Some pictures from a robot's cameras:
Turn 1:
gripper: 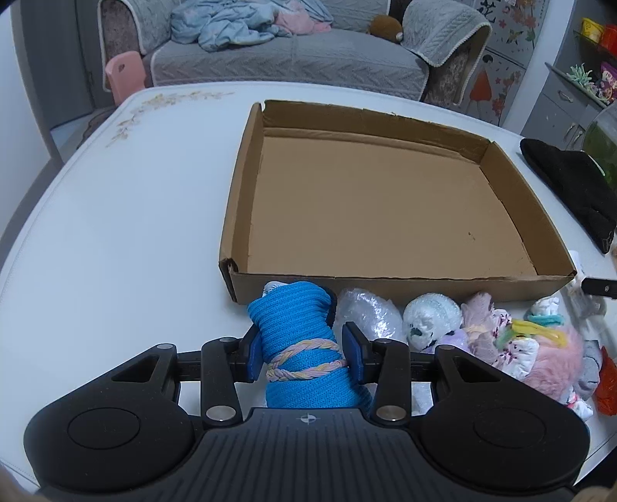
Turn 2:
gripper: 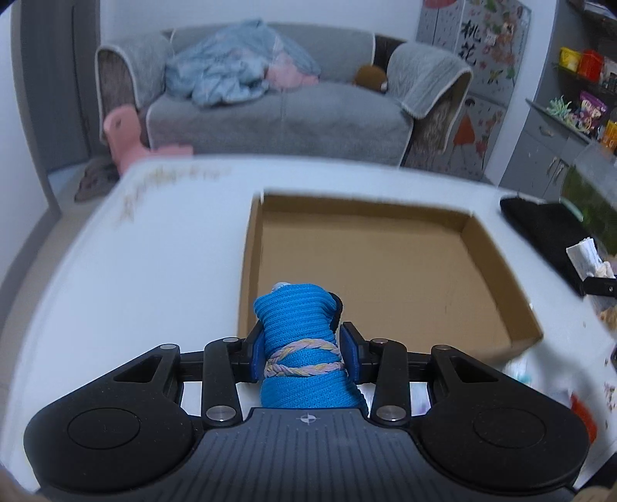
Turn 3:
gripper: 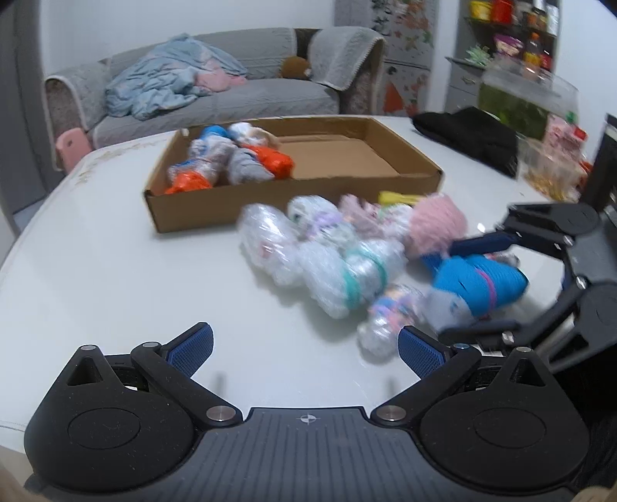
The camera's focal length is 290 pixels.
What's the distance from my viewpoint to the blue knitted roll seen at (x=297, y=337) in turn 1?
~126 mm
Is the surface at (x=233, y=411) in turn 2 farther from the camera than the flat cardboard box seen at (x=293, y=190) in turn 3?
No
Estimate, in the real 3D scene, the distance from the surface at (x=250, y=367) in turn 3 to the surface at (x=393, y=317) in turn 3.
~102 mm
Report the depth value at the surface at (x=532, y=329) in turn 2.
~265 mm
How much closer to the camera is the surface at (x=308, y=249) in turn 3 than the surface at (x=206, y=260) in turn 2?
146 mm
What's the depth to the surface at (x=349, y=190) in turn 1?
~297 mm
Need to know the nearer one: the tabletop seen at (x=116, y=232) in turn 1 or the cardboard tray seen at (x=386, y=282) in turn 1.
The cardboard tray
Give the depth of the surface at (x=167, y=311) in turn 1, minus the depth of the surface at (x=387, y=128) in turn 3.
-198 mm
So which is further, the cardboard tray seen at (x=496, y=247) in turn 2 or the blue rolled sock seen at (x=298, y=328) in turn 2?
The cardboard tray
